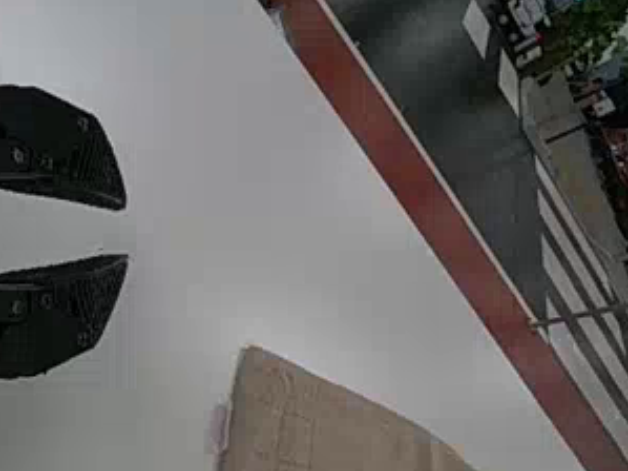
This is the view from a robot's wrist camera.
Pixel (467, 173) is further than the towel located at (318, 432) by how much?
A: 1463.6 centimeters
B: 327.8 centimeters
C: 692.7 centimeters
B
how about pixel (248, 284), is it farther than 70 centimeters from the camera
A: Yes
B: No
B
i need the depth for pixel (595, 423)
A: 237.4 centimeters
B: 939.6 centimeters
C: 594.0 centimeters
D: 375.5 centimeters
D
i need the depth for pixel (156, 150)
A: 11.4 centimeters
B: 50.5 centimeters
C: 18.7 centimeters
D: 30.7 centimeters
D
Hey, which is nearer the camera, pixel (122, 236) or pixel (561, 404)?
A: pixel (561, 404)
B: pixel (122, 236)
B
